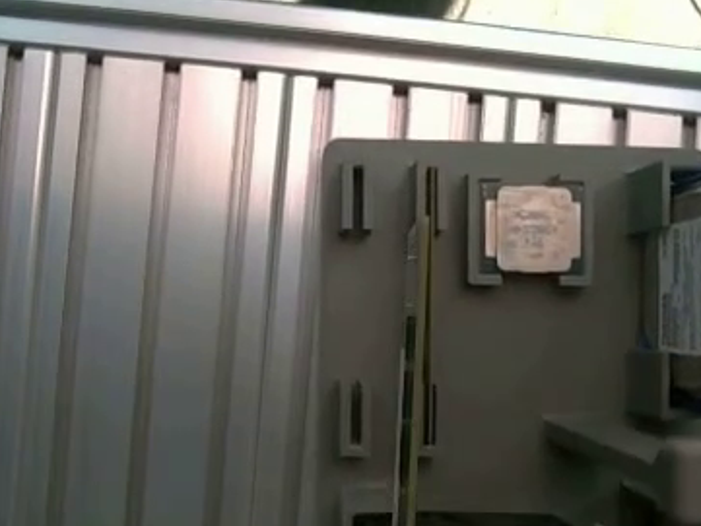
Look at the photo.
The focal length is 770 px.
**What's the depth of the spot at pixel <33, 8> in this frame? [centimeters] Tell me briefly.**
About 40.1 centimetres.

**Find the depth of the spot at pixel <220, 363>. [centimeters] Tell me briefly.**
That's 39.1 centimetres.

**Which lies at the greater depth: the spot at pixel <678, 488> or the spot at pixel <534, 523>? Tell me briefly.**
The spot at pixel <534, 523>.

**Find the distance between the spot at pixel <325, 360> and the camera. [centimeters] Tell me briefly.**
That's 38.9 centimetres.

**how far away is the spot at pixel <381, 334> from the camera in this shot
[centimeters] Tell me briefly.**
39.0 centimetres from the camera.

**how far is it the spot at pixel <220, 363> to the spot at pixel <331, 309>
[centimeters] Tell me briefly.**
I'd say 6.3 centimetres.

